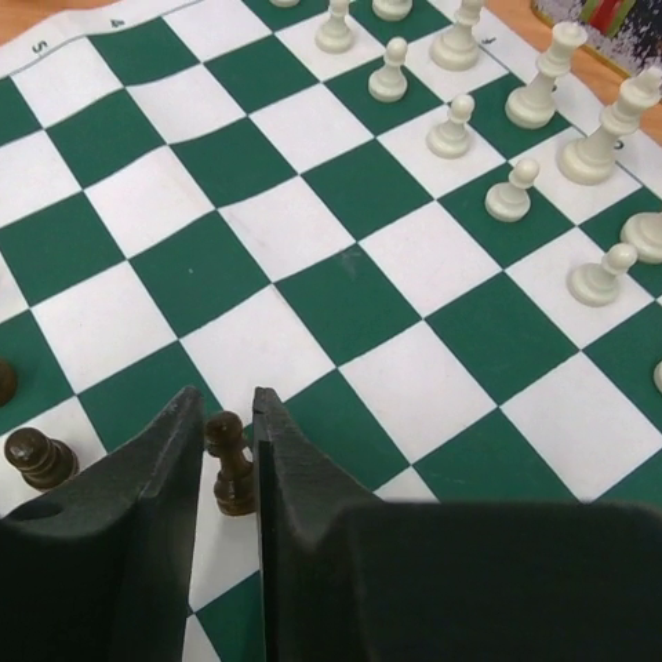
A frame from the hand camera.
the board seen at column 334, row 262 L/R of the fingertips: right
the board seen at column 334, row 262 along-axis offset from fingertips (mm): 74
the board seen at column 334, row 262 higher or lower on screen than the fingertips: higher
